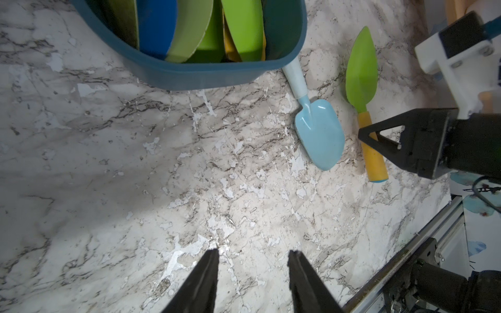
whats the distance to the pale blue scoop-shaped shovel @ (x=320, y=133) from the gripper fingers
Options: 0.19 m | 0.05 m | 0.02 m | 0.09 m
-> 0.19 m
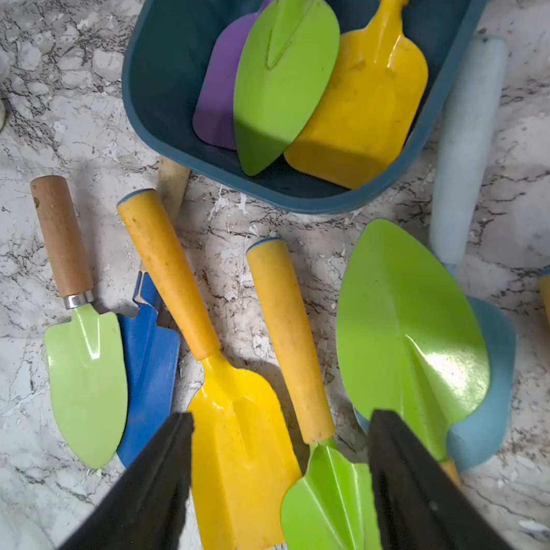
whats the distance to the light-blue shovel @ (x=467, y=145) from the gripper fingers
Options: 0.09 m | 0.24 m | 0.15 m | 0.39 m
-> 0.15 m
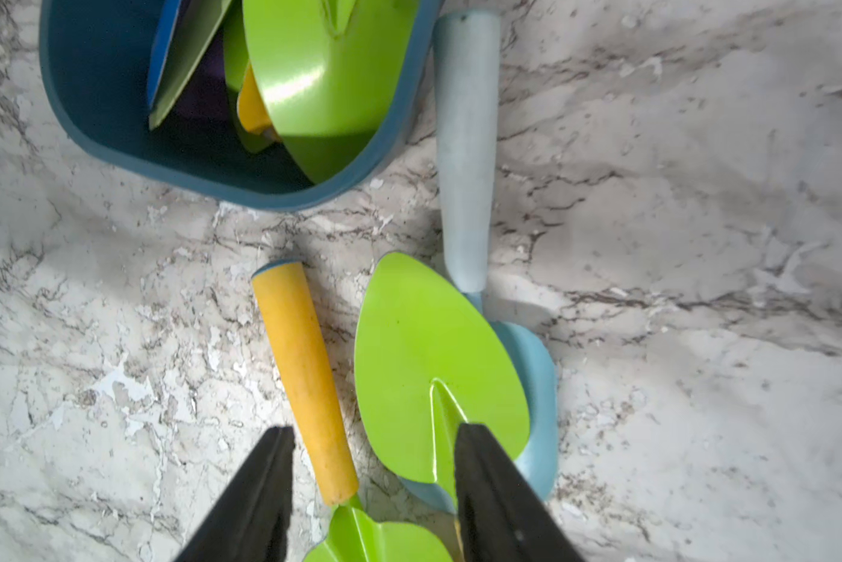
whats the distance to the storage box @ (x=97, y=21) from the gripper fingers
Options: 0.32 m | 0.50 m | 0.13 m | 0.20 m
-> 0.20 m
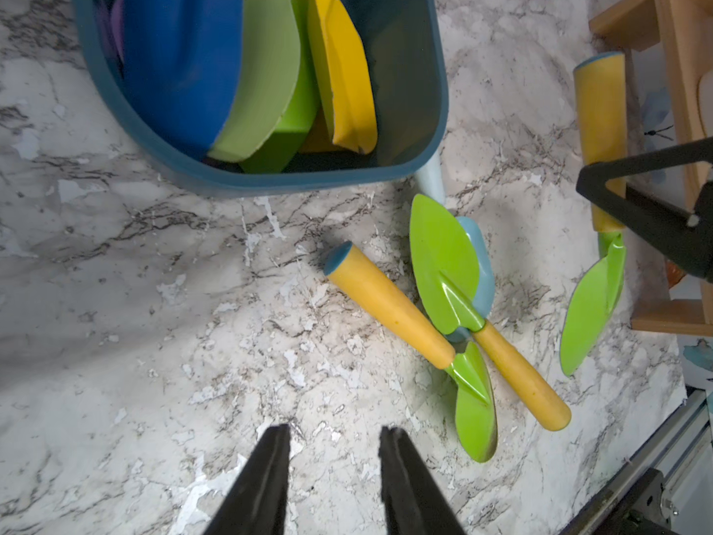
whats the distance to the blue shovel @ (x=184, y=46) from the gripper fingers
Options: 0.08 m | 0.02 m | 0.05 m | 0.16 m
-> 0.16 m
